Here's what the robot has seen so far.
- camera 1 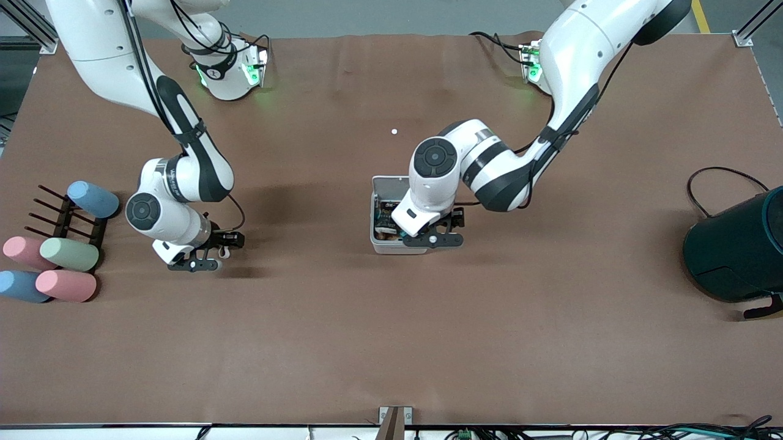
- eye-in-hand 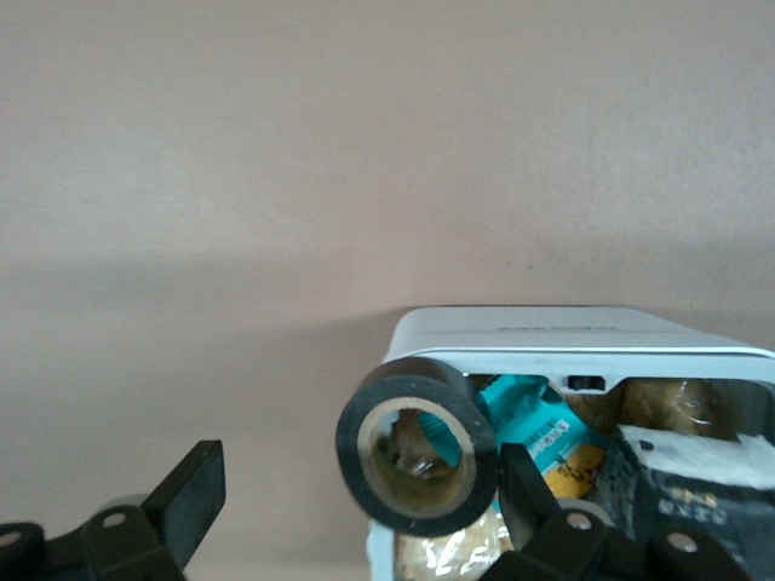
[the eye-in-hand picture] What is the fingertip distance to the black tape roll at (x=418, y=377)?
around 47 mm
